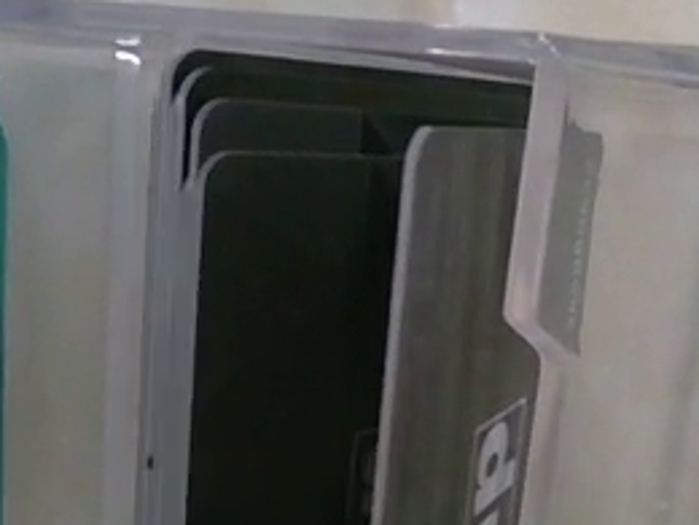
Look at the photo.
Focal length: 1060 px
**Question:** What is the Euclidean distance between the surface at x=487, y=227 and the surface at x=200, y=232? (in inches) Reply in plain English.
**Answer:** In the real scene, the surface at x=487, y=227 and the surface at x=200, y=232 are separated by 1.0 inches, point to point.

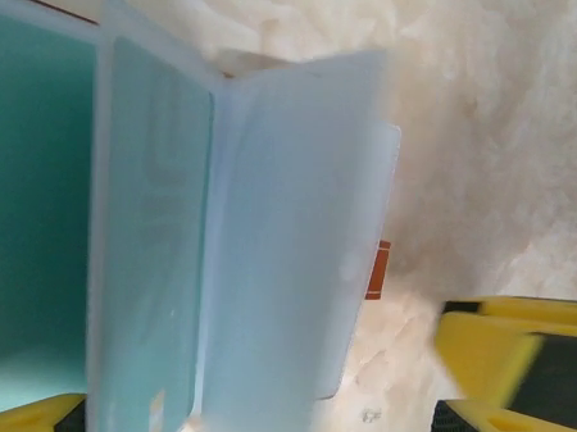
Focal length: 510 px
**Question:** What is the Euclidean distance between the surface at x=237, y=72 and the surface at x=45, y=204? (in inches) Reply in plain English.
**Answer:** In the real scene, the surface at x=237, y=72 and the surface at x=45, y=204 are separated by 2.7 inches, point to point.

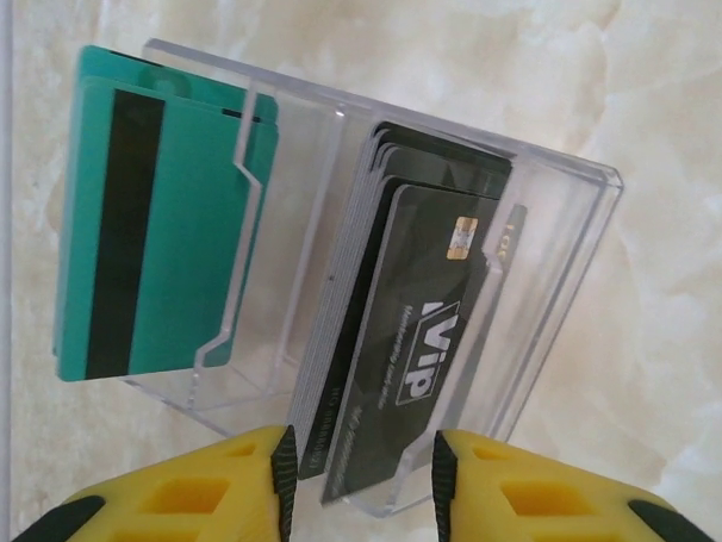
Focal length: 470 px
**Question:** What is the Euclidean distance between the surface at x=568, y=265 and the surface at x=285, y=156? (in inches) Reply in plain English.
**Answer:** In the real scene, the surface at x=568, y=265 and the surface at x=285, y=156 are separated by 4.3 inches, point to point.

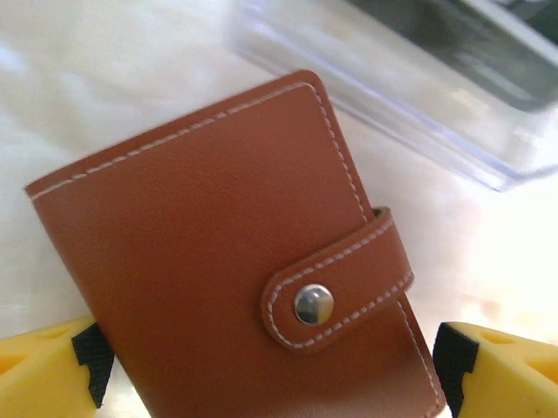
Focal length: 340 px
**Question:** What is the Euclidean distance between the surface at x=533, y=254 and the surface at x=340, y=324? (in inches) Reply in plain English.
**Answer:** In the real scene, the surface at x=533, y=254 and the surface at x=340, y=324 are separated by 3.7 inches, point to point.

